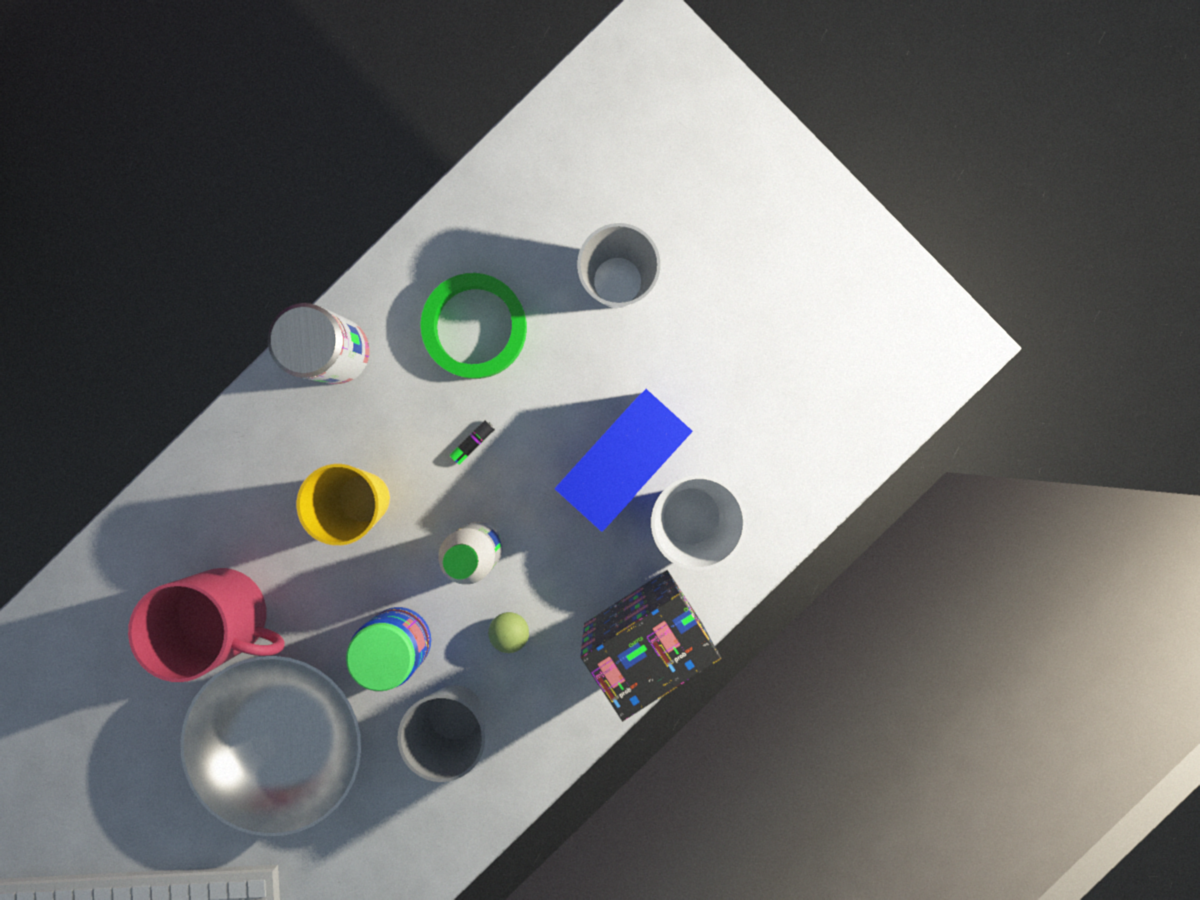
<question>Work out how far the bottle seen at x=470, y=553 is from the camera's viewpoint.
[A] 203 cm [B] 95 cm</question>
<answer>[B] 95 cm</answer>
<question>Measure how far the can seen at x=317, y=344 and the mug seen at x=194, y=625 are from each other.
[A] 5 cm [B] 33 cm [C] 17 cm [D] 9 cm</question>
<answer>[B] 33 cm</answer>
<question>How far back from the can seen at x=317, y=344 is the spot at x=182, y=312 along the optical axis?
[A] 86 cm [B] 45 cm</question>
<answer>[A] 86 cm</answer>
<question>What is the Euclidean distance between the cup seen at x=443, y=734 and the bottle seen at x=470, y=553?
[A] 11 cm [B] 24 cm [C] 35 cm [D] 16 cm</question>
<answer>[B] 24 cm</answer>
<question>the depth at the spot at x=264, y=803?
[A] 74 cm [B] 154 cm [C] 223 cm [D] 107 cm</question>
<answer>[D] 107 cm</answer>
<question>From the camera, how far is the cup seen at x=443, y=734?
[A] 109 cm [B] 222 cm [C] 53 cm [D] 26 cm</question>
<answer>[A] 109 cm</answer>
